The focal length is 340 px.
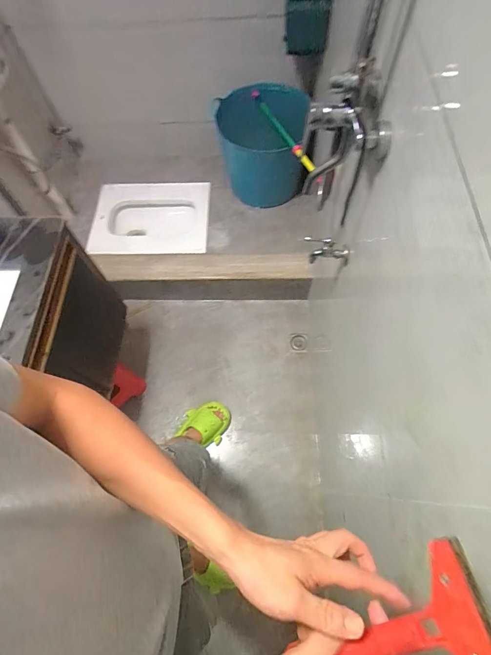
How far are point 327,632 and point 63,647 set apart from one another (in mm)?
206

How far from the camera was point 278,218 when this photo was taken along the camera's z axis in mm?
1527

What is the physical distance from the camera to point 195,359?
1.55 metres

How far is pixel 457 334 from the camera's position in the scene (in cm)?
131.6

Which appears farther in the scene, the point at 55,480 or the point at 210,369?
the point at 210,369

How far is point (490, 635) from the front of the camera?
251 millimetres

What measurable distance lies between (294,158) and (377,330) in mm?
779

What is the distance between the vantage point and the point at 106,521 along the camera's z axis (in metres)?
0.33

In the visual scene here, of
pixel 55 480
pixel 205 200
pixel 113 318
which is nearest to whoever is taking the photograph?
pixel 55 480

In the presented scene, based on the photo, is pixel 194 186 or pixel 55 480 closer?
pixel 55 480

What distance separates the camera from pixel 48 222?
35.11 inches

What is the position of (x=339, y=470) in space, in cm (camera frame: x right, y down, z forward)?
(36.0, 55.0, 132.2)

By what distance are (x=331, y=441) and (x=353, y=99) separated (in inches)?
45.41

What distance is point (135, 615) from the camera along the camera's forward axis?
333mm

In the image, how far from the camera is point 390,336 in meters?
1.44

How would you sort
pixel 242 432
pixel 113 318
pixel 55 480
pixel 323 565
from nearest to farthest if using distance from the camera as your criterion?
pixel 55 480, pixel 323 565, pixel 113 318, pixel 242 432

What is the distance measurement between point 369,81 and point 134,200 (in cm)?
135.5

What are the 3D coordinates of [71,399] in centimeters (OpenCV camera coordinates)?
(-17.8, 7.4, 35.2)

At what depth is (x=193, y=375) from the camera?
1.52 meters

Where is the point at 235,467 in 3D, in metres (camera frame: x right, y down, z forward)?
(-0.042, 0.556, 1.370)

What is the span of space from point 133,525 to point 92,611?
0.248 ft

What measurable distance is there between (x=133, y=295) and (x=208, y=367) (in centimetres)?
49.2
